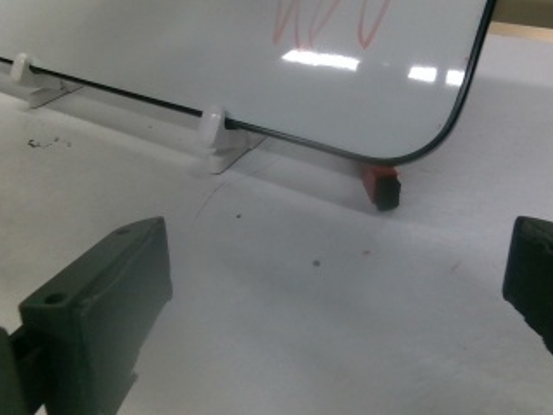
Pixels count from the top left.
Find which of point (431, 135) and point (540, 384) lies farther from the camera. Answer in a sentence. I'd go with point (431, 135).
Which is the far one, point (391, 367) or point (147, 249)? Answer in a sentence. That's point (391, 367).
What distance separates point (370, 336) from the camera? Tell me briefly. Roughly 13.4 centimetres from the viewpoint.
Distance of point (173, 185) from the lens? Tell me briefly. Approximately 20.5 centimetres.
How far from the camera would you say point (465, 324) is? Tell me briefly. 13.4 centimetres.
